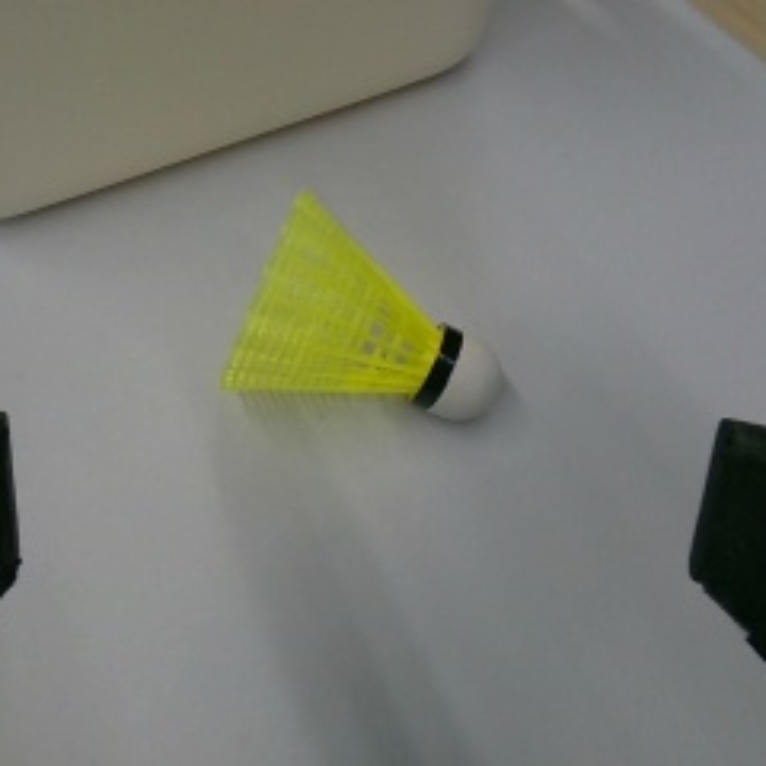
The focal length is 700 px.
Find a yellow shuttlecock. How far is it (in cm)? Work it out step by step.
Pixel: (336, 336)
Opposite edges: (261, 288), (503, 386)
Span in pixels = √((503 - 261)² + (386 - 288)²) = 261 px
Physical span ≈ 7.9 cm
Depth = focal length · physical span / span in pixels = 700 · 7.9 / 261 = 21.2 cm
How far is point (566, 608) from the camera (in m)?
0.191
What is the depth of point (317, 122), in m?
0.292
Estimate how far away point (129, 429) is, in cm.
22.6
